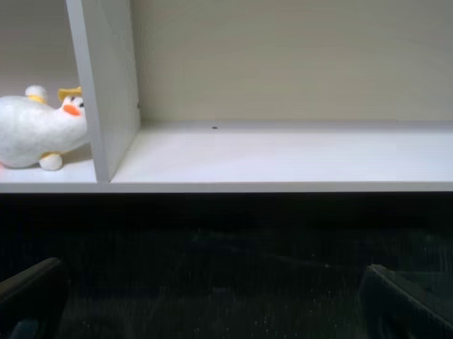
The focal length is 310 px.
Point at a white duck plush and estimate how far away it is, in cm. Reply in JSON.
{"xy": [33, 132], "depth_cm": 31.4}
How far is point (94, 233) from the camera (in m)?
0.383
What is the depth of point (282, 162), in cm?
35.8
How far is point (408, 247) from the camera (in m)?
0.361
